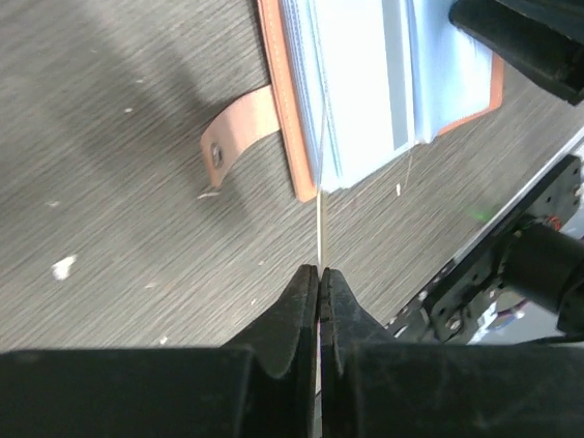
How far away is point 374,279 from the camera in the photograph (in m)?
0.29

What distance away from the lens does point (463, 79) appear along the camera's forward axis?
0.25 metres

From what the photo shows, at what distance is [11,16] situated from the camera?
0.14 metres

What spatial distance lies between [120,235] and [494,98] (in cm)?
23.6

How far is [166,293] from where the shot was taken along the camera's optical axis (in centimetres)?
21.3

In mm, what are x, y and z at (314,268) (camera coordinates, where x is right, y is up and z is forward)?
(7, -16, 143)

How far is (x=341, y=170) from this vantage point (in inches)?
8.63

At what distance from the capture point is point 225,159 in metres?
0.20

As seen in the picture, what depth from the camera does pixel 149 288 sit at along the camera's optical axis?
20.7 cm

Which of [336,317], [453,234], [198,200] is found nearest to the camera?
[336,317]

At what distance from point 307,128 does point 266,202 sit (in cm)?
4.2

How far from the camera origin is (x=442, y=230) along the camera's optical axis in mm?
316

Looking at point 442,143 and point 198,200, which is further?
point 442,143

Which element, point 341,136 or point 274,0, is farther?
point 341,136

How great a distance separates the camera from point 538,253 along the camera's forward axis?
0.33 metres

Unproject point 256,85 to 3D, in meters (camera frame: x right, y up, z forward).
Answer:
(-0.015, 0.058, 0.197)

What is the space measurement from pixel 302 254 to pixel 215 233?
0.06 meters

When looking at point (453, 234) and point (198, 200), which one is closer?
point (198, 200)

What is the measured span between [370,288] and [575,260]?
157 millimetres

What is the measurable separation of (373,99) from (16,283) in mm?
170

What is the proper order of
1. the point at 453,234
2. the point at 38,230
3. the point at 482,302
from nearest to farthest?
the point at 38,230, the point at 453,234, the point at 482,302

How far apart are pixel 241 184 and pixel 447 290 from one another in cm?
20.2

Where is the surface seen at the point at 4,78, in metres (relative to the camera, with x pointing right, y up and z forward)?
(-0.092, 0.045, 0.149)
